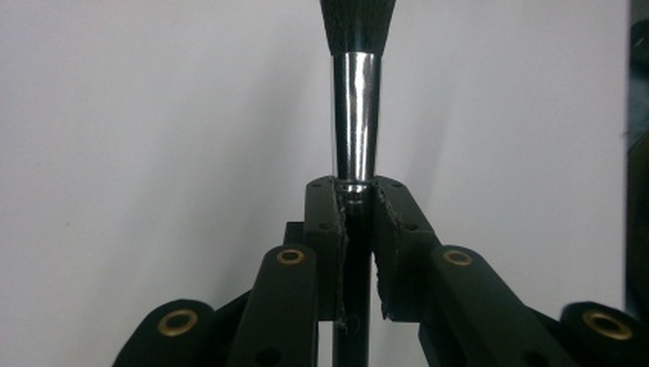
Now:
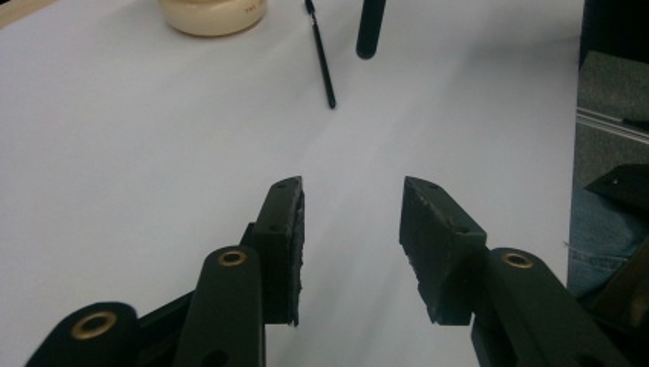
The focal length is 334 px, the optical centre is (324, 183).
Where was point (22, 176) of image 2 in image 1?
[60, 165]
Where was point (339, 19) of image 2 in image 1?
out of view
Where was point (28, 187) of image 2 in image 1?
[74, 176]
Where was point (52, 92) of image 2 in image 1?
[36, 55]
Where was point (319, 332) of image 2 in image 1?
hidden
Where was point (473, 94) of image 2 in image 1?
out of view
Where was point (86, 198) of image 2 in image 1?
[141, 177]
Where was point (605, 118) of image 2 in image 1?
out of view
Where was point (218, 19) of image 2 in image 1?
out of view
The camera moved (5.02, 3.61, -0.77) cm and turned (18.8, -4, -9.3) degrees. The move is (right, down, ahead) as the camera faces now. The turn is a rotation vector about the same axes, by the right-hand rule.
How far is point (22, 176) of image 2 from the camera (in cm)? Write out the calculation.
Match in image 1: (60, 165)
Lens distortion: small
Corrected for the turn = (60, 165) rotated by (-18.8, 4, 9.3) degrees = (90, 234)
Disparity in x = 90 − 22 = 68 px
Pixels from centre = 90 − 324 = -234 px
Depth = (focal length × move right − pixels from centre × move ahead) / disparity = (334 × 5.02 − (-234) × (-0.77)) / 68 = (1676.68 − 180.18) / 68 = 1496.5 / 68 = 22.0 cm
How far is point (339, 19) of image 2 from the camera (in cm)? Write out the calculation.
Match in image 1: out of view, so can't triangulate
Depth by eye ≈ 33.2 cm
